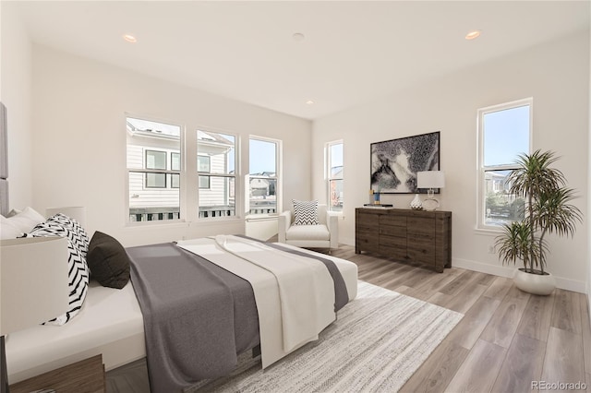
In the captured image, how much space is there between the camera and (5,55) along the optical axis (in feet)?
6.46

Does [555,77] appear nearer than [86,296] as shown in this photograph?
No

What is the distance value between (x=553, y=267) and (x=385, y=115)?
3.03 m

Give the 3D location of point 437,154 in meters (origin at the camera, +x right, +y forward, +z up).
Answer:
(2.14, 3.60, 0.64)

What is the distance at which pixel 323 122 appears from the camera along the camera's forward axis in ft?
17.6

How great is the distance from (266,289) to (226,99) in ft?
12.5

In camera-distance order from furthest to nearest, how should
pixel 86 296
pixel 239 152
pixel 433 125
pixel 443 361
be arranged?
pixel 239 152, pixel 433 125, pixel 443 361, pixel 86 296

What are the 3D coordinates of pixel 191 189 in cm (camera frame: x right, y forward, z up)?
(-173, 397, 12)

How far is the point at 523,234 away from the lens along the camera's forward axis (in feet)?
8.35

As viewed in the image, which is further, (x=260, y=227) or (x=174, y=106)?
(x=260, y=227)

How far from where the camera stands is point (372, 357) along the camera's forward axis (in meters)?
1.60

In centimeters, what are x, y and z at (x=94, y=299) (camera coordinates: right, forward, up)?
(-109, 129, -56)

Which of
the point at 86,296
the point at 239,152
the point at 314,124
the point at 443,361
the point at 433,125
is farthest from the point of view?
the point at 314,124

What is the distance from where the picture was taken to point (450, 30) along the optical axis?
8.13ft

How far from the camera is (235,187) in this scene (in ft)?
14.9

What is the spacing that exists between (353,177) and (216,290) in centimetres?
389

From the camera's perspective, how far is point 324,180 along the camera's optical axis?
211 inches

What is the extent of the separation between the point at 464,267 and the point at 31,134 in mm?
5726

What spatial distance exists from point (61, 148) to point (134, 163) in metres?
0.78

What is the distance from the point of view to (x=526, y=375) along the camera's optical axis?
1.44m

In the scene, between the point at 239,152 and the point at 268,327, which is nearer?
the point at 268,327

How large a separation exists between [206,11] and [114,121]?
208 cm

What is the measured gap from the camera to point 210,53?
9.57 ft
